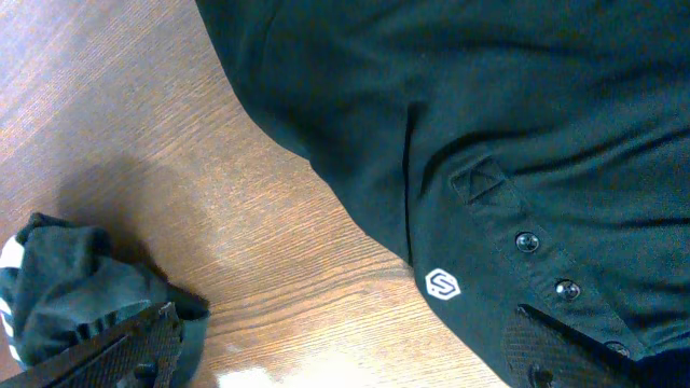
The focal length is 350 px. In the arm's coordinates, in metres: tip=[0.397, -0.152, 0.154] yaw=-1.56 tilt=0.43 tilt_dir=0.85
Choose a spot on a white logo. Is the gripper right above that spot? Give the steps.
White logo: pixel (442, 283)
Going straight down, the gripper lands at: (412, 219)
Gap right in the image ≈ 0.020 m
Gap up in the image ≈ -0.043 m
Image right, in the arm's axes = (cos(yaw), sin(yaw)) = (cos(-1.56), sin(-1.56)) = (0.011, -1.000)
Image up, in the arm's axes = (-sin(yaw), cos(yaw)) = (1.000, 0.011)
Move = gap right * image right + gap up * image up = 0.020 * (0.011, -1.000) + (-0.043) * (1.000, 0.011) = (-0.043, -0.020) m
New position = tip + move = (0.397, -0.152) + (-0.043, -0.020) = (0.354, -0.172) m
Distance to move = sqrt((-0.043)^2 + (-0.020)^2) = 0.047 m
Lined up (within 0.02 m)? 0.047 >= 0.02, so no
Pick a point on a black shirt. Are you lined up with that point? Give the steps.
Black shirt: pixel (482, 116)
Going straight down, the gripper lands at: (412, 219)
Gap right in the image ≈ 0.038 m
Gap up in the image ≈ 0.063 m
Image right, in the arm's axes = (cos(yaw), sin(yaw)) = (cos(-1.56), sin(-1.56)) = (0.011, -1.000)
Image up, in the arm's axes = (-sin(yaw), cos(yaw)) = (1.000, 0.011)
Move = gap right * image right + gap up * image up = 0.038 * (0.011, -1.000) + 0.063 * (1.000, 0.011) = (0.063, -0.037) m
New position = tip + move = (0.397, -0.152) + (0.063, -0.037) = (0.460, -0.189) m
Distance to move = sqrt(0.063^2 + (-0.037)^2) = 0.073 m
Lined up (within 0.02 m)? 0.073 >= 0.02, so no
